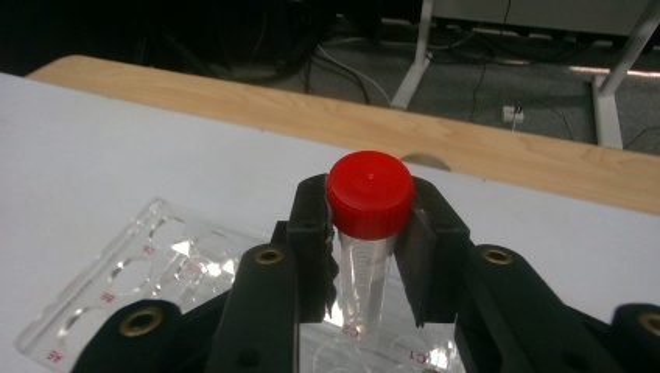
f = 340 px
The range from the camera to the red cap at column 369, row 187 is 67 mm.
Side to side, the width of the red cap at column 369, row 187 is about 17 mm.
